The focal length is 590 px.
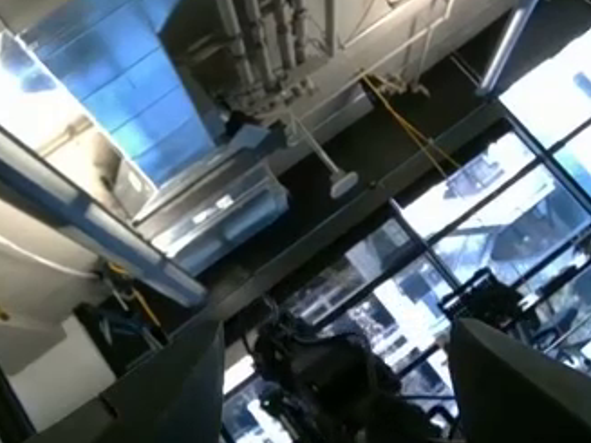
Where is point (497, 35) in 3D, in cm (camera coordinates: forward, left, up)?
(489.8, -165.3, 151.5)

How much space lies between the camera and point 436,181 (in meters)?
4.687

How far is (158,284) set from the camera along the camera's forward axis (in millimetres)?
4092

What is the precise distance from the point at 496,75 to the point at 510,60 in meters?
0.282

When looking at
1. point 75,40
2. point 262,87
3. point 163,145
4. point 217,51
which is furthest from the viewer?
point 262,87

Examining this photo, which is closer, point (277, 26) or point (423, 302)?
point (277, 26)

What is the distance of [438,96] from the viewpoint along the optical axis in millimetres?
4882

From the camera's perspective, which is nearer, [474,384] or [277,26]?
[474,384]

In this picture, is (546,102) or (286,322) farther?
(546,102)

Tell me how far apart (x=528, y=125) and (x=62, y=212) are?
3.475 m

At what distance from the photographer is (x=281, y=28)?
11.531 ft

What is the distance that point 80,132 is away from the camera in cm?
335.8

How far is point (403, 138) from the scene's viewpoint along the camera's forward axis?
4854 mm

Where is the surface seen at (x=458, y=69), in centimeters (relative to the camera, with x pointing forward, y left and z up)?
(489.4, -132.9, 123.4)

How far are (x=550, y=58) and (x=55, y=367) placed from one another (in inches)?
188.53

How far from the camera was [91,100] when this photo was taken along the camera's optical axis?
2.528 meters

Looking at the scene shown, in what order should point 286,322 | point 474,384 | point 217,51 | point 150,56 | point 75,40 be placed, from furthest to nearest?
point 217,51 → point 150,56 → point 75,40 → point 286,322 → point 474,384

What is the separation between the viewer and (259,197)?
15.652ft

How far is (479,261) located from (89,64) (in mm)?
3162

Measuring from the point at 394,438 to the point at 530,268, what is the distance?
4.158 meters

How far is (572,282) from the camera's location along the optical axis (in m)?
4.211

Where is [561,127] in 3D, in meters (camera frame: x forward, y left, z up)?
(4.449, -1.987, 0.699)

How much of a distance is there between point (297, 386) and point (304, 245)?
4.305 meters
